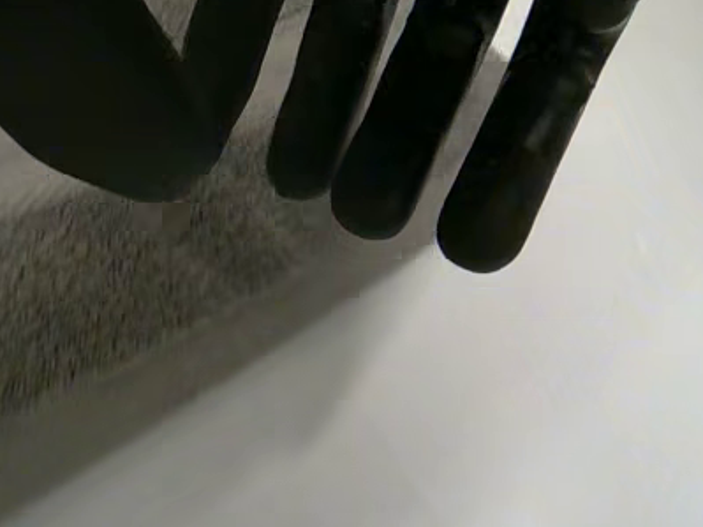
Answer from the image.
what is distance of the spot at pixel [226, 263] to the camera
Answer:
8.0 in.
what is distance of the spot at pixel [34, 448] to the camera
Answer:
6.1 in.
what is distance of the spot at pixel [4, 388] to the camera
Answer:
6.2 in.
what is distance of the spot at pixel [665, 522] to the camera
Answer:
9.9 in.
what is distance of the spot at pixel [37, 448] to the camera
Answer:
6.1 in.
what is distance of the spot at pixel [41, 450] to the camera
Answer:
6.1 in.
